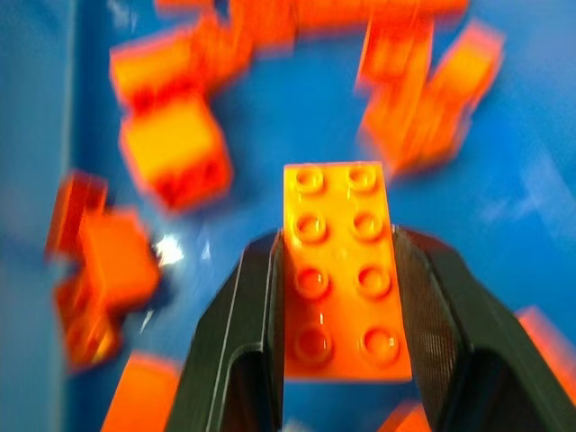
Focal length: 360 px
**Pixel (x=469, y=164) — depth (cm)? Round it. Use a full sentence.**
The z-distance from the camera to pixel (x=469, y=164) is 16 cm.

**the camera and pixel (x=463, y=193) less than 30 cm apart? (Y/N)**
Y.

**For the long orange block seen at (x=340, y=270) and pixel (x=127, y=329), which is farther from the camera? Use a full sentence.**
Of the two, the long orange block seen at (x=340, y=270) and pixel (x=127, y=329), the farther is pixel (x=127, y=329).

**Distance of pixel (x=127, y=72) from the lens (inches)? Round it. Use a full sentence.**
From the viewpoint of this photo, pixel (x=127, y=72) is 6 in away.

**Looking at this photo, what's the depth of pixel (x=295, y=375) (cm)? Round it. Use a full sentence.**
The range from the camera to pixel (x=295, y=375) is 8 cm.

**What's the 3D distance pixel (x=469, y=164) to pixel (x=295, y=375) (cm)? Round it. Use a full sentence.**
Going straight from pixel (x=469, y=164) to pixel (x=295, y=375) covers 13 cm.

